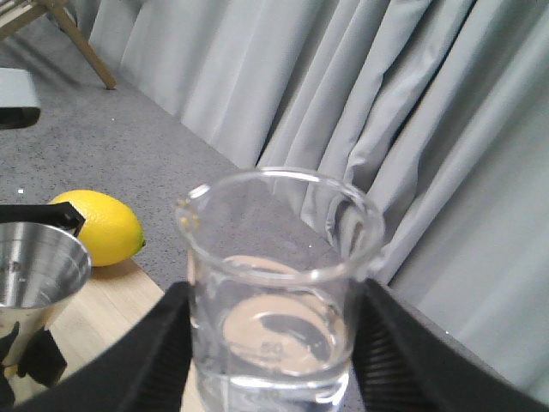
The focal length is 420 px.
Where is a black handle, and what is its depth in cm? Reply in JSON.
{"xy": [60, 215], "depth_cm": 25.6}
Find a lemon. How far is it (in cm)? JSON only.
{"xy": [111, 233], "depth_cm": 35.7}
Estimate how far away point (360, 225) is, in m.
0.107
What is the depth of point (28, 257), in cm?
17.9
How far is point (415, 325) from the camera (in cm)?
8.8
